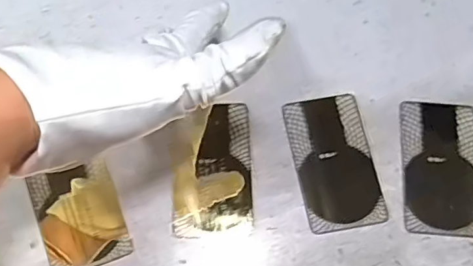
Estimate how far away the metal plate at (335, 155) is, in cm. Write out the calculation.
Endpoints: (319, 97), (352, 228)
True span ≈ 8.5 cm
Apparent span = √((352 − 319)² + (228 − 97)²) = 135 px
Focal length ≈ 500 px
Distance = focal length × true span ÷ apparent span = 500 × 8.5 ÷ 135 = 31.5 cm
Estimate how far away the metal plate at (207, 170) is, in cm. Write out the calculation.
Endpoints: (214, 104), (213, 234)
True span ≈ 8.1 cm
Apparent span = √((214 − 213)² + (234 − 104)²) = 130 px
Distance = focal length × true span ÷ apparent span = 500 × 8.1 ÷ 130 = 31.2 cm
